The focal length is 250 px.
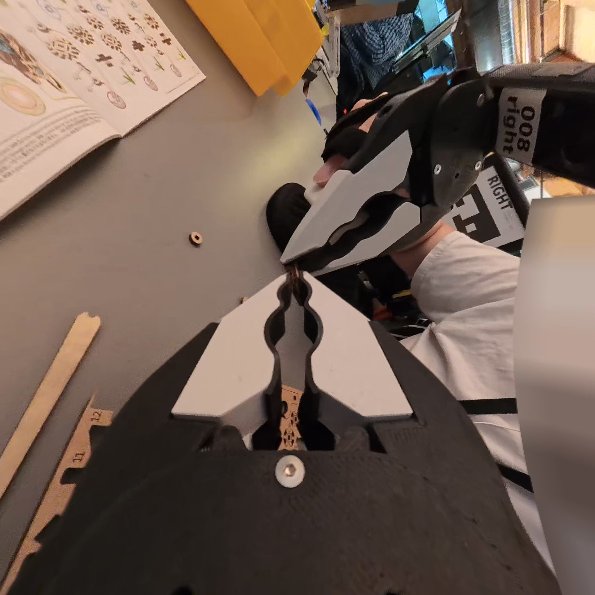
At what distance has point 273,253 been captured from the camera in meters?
0.25

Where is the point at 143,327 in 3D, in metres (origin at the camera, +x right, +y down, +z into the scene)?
(-0.080, 0.016, 0.130)

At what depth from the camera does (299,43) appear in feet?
0.92

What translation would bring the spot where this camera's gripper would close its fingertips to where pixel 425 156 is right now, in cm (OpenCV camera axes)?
(7.9, -7.2, 0.1)

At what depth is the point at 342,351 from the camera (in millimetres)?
83

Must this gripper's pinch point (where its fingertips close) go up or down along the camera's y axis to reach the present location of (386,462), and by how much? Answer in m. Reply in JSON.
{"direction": "down", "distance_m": 0.048}

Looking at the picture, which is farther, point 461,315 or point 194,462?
point 461,315

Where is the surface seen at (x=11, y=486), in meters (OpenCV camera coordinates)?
(-0.094, 0.062, 0.082)

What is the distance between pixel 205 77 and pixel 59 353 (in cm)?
28.3

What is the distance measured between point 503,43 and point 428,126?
6761 millimetres

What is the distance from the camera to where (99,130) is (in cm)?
12.9

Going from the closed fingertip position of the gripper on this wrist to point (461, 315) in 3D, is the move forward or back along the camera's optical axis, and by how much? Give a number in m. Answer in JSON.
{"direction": "forward", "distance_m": 0.198}

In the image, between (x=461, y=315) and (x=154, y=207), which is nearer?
(x=154, y=207)

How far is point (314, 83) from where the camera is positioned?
775 mm

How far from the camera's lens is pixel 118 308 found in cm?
12.4

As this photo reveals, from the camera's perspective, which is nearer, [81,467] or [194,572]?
[194,572]

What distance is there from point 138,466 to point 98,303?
0.09 m

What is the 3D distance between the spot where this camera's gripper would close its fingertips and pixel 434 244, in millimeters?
333

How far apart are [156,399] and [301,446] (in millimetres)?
161

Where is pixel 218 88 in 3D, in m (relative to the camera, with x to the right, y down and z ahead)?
(-0.083, -0.220, 0.263)

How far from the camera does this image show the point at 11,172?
0.317 feet

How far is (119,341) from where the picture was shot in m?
0.12

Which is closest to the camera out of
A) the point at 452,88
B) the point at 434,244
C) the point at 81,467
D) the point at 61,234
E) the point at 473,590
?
the point at 473,590

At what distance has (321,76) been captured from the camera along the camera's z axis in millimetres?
898

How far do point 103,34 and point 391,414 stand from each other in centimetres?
27.3

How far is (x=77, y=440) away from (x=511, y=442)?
0.33m

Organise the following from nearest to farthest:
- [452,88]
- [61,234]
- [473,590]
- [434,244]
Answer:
[473,590], [61,234], [452,88], [434,244]
